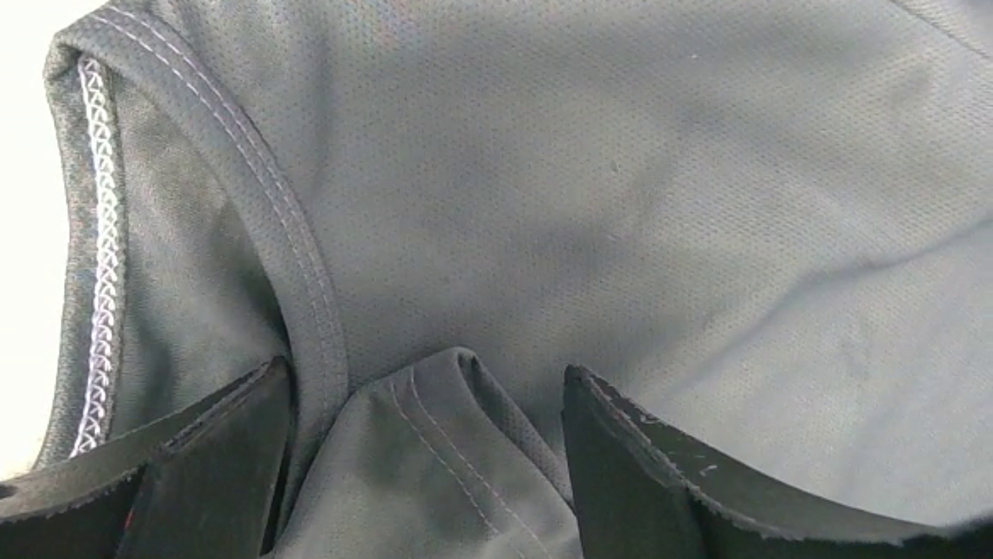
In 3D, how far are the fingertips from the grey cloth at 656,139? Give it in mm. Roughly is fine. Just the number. 76
